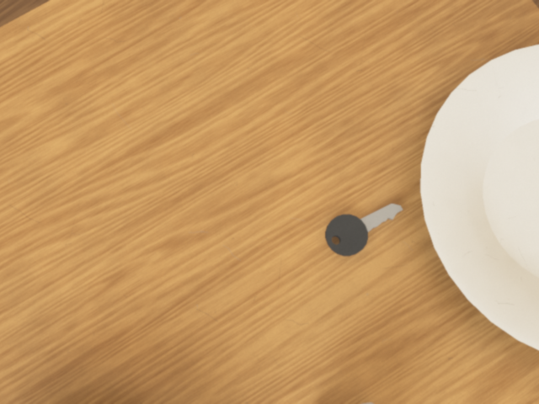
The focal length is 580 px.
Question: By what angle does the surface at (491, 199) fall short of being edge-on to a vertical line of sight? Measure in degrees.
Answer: 90°

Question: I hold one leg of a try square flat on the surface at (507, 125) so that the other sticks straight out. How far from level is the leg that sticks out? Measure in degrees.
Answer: 61°

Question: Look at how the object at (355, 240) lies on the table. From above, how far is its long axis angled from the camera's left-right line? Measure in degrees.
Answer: 44°

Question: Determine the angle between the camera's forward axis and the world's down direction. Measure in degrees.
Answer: 14°

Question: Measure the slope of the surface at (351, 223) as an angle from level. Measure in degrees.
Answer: 0°

